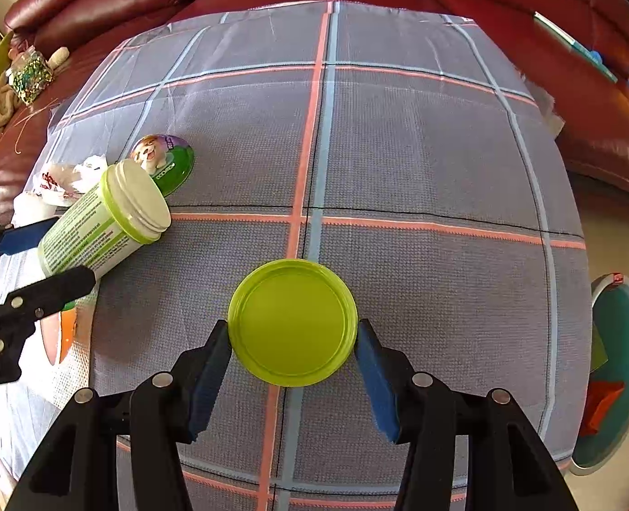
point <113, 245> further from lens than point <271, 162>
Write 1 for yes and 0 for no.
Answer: 0
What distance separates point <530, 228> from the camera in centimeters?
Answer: Along the camera's viewing axis, point <530, 228> is 14.8 cm out.
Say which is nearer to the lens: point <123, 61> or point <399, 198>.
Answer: The nearer to the camera, of point <123, 61> and point <399, 198>, is point <399, 198>.
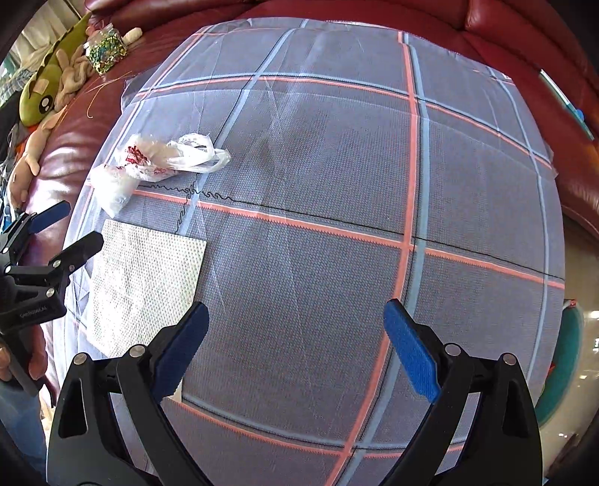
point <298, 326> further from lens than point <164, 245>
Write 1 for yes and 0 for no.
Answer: 0
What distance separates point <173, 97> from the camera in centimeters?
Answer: Along the camera's viewing axis, point <173, 97> is 21.2 cm out.
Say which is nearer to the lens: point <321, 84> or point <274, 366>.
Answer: The nearer to the camera, of point <321, 84> and point <274, 366>, is point <274, 366>.
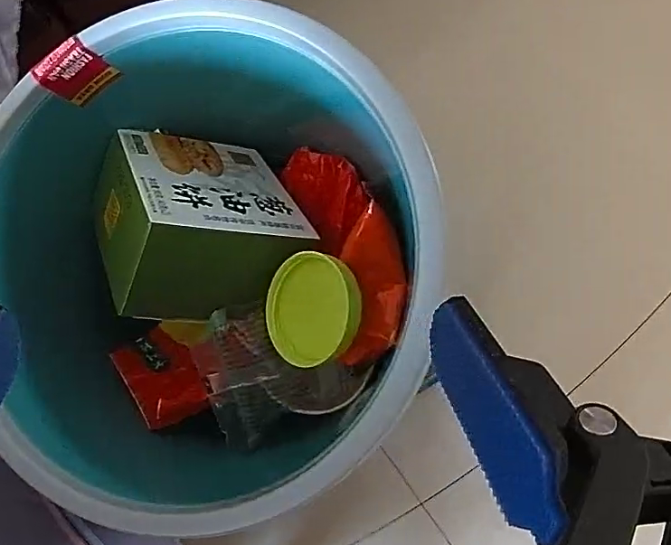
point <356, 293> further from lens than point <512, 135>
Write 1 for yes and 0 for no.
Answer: 0
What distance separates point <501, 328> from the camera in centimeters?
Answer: Along the camera's viewing axis, point <501, 328> is 60.3 cm out.
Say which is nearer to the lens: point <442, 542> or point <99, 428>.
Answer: The nearer to the camera, of point <442, 542> and point <99, 428>, is point <99, 428>.
